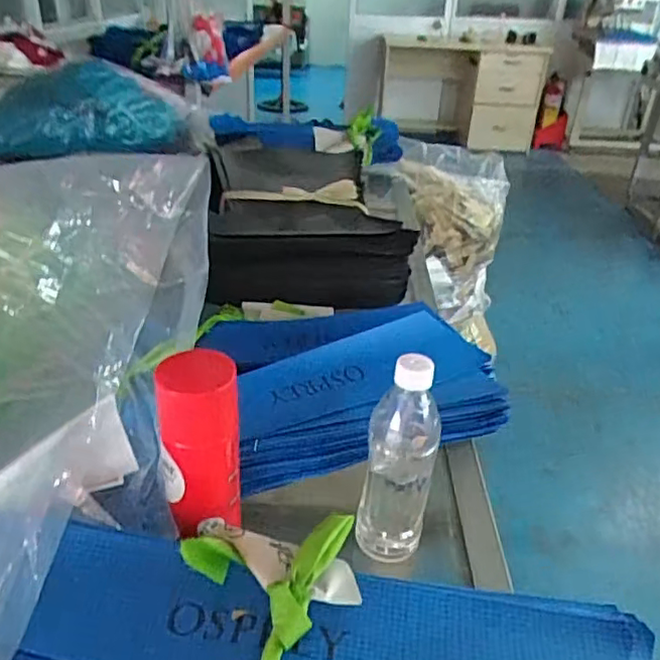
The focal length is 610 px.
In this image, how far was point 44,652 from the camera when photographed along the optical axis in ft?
1.28

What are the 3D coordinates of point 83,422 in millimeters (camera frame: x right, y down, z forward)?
(-207, 77, 506)

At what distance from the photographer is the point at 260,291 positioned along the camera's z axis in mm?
913

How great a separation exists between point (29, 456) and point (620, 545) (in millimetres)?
1338

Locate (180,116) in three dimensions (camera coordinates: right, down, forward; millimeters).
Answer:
(-405, -580, 1655)

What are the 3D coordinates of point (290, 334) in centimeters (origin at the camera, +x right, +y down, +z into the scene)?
(-5.3, 0.5, 81.6)

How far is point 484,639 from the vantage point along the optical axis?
43.6 cm

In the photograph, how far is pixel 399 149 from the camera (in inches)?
60.80

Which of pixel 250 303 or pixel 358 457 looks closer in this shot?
pixel 358 457

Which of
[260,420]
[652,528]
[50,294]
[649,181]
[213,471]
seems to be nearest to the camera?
[213,471]

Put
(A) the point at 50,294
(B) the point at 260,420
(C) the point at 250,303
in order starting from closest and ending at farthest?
(A) the point at 50,294 < (B) the point at 260,420 < (C) the point at 250,303

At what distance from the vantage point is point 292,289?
91.8cm

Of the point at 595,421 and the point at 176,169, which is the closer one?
the point at 176,169

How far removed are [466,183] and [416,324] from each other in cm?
86.3

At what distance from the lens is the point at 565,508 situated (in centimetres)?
144.6

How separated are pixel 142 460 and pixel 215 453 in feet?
0.35

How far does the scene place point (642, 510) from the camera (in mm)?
1451

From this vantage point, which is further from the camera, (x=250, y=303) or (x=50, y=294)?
(x=250, y=303)

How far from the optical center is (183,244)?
60.8 centimetres

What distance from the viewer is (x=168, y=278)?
62.1cm

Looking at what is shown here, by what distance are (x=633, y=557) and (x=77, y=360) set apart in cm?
128.7

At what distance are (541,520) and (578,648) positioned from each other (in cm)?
106.7

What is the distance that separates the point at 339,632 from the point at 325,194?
729mm
